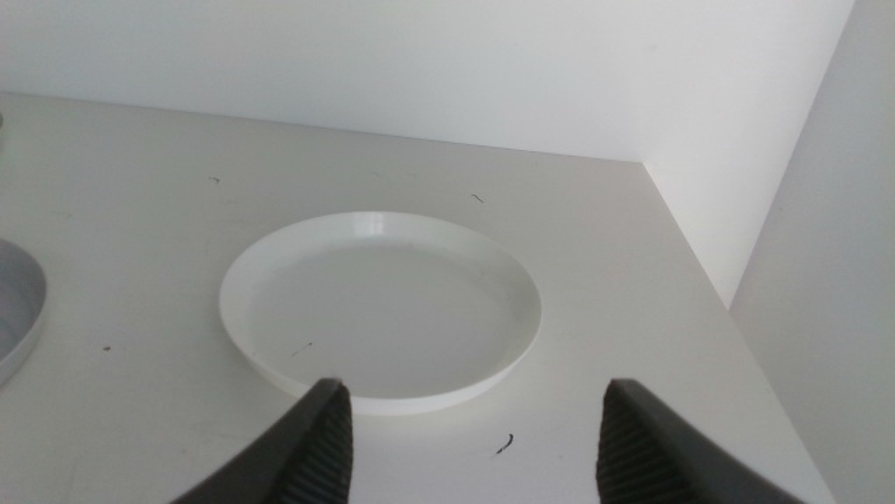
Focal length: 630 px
Operator: Give the horizontal offset in the image from the fingertips to the grey bowl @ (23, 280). Give it in centimetres. Digits only. Positive means right.
Robot: -25.5
Operator: Please tell me the depth of the grey bowl as seen from the camera. Give it in centimetres. Digits only.
Robot: 36.9
